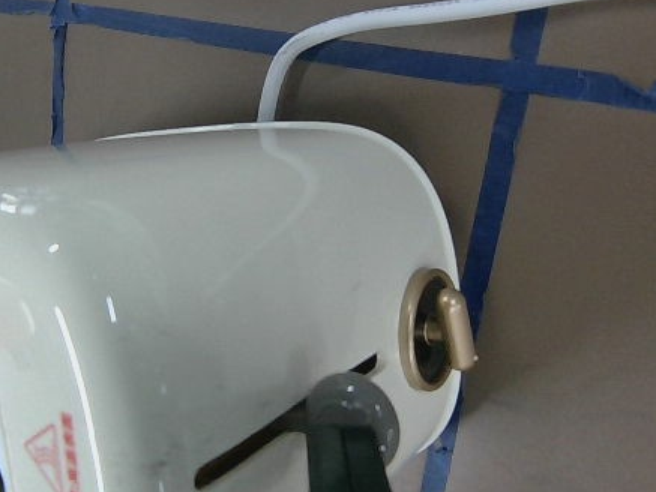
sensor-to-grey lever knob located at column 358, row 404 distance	16 centimetres
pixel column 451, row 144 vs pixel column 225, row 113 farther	pixel column 225, row 113
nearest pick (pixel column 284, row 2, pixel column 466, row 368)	pixel column 466, row 368
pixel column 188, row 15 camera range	31 centimetres
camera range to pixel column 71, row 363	14 centimetres
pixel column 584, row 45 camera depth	22 centimetres
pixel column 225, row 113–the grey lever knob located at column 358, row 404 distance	18 centimetres
